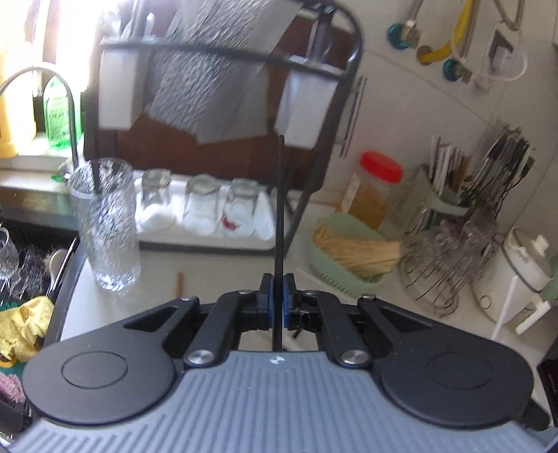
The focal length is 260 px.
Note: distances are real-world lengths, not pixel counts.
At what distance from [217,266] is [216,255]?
0.87 inches

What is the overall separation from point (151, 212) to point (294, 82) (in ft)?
1.011

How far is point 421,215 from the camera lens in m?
0.492

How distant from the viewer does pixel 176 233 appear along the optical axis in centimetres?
39.4

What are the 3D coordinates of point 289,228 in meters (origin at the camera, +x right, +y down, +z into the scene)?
(0.018, 0.014, 0.410)

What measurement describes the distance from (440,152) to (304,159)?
0.294 meters

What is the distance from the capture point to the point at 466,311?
454 mm

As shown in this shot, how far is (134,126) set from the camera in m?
0.328

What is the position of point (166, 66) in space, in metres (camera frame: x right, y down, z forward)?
(-0.122, -0.167, 0.230)

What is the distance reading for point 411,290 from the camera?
0.462m

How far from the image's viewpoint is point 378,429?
34mm

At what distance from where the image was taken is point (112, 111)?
0.779 ft

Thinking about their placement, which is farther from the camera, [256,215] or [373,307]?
[256,215]

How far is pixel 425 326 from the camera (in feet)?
0.230

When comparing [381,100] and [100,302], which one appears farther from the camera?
[381,100]

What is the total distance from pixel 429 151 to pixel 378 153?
0.533 feet

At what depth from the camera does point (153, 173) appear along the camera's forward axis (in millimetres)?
380

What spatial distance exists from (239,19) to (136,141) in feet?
0.791

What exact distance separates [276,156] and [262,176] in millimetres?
41

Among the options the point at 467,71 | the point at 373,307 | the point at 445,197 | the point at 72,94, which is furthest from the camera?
the point at 445,197

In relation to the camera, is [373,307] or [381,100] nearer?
[373,307]

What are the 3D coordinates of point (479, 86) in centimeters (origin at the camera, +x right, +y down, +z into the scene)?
(49.1, -32.5, 43.0)

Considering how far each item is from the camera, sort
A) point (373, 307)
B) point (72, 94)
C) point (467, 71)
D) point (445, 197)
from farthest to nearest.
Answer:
point (445, 197) > point (467, 71) > point (72, 94) > point (373, 307)
